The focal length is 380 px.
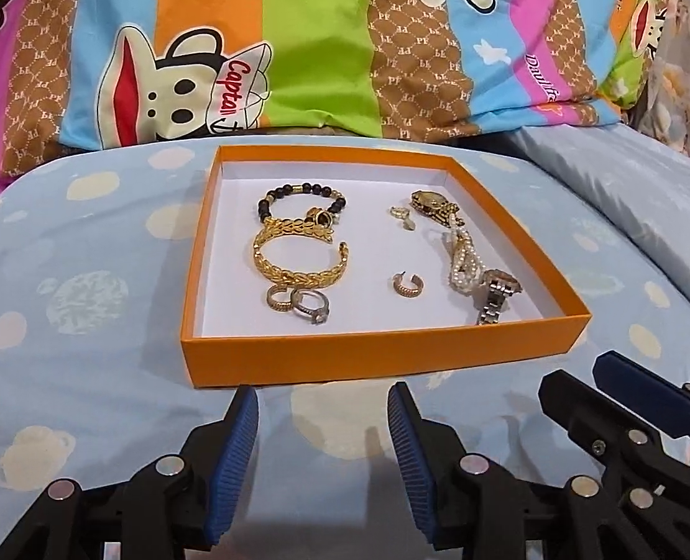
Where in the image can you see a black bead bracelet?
(299,200)

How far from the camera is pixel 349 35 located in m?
0.426

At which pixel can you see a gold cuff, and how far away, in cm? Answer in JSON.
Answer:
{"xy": [299, 256], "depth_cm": 23.7}

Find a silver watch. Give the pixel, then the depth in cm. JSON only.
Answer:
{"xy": [495, 293], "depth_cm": 21.3}

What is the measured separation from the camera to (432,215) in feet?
0.980

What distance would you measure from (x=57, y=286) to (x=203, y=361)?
130mm

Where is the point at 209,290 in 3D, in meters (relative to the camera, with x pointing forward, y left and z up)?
(0.201, 0.074, -0.006)

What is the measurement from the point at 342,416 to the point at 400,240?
145 mm

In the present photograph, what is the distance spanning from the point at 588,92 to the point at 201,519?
0.838 metres

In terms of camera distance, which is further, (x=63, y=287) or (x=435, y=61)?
(x=435, y=61)

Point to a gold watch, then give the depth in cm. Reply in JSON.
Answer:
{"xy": [436, 203], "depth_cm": 29.0}

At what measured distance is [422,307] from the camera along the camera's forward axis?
8.56 inches

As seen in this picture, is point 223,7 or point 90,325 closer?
point 90,325

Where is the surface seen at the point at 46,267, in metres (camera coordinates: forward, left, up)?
(0.196, 0.195, 0.010)

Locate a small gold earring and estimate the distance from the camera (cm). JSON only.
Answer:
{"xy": [402, 216], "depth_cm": 28.9}

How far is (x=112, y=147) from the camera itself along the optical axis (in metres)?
0.374

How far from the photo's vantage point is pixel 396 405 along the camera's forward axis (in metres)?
0.116

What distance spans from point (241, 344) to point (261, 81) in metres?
0.398

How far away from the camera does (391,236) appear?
26.9 centimetres

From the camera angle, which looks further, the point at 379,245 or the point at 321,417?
the point at 379,245

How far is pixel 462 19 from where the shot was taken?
0.487 m

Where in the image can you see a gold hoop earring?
(408, 284)

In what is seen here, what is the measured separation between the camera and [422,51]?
46.7 centimetres
